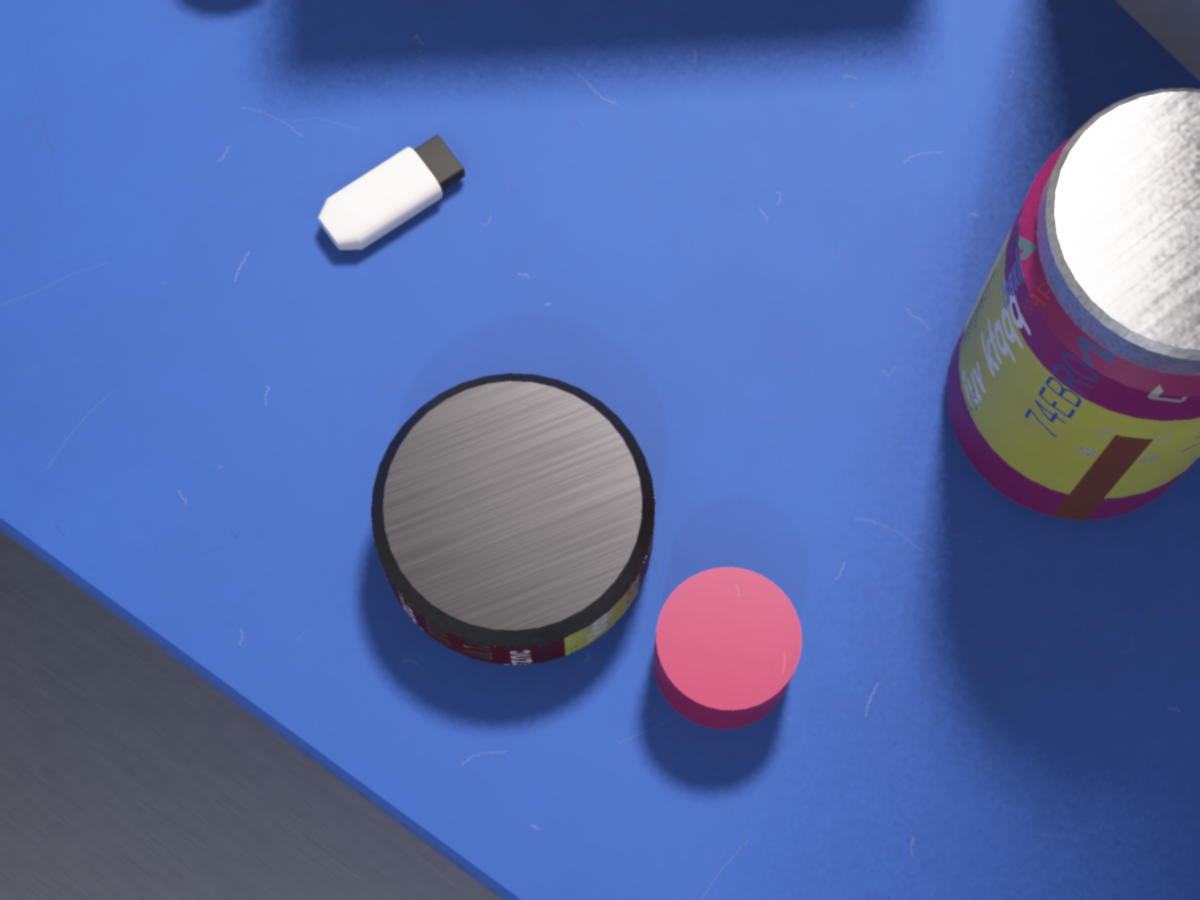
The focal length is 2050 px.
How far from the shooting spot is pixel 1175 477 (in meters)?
0.616

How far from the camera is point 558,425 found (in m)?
0.614

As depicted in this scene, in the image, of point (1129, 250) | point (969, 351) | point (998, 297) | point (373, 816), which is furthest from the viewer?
point (373, 816)

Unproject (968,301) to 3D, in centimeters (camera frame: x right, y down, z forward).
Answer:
(12.0, -4.8, 66.4)

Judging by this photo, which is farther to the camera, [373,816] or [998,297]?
[373,816]

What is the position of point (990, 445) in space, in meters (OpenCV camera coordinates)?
(0.118, -0.001, 0.617)

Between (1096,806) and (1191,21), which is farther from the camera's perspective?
(1191,21)

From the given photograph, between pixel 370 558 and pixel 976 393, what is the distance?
0.632 feet

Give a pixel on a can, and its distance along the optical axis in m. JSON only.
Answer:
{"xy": [514, 518], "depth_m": 0.606}

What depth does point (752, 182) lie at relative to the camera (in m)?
0.677

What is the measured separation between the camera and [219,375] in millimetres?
656

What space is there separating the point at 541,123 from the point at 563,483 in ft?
0.462

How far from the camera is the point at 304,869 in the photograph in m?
1.452

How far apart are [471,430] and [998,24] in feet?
0.776

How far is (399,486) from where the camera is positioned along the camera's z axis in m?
0.609

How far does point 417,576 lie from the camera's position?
0.600 metres

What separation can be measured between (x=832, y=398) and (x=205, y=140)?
22.5 centimetres

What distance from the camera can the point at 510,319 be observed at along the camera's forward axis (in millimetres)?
662
